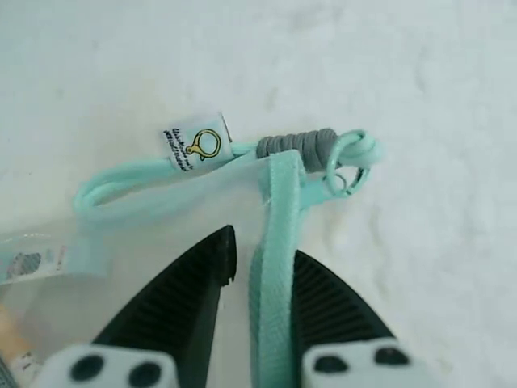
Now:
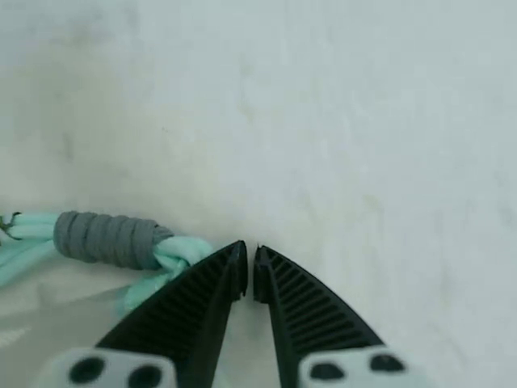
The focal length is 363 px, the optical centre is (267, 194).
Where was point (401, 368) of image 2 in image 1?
on the gripper
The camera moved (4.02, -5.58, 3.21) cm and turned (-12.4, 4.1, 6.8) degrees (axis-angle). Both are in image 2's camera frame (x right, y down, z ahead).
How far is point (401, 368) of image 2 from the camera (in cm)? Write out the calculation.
In image 1: it moves with the camera, so can't triangulate
Estimated depth ~ 7.8 cm
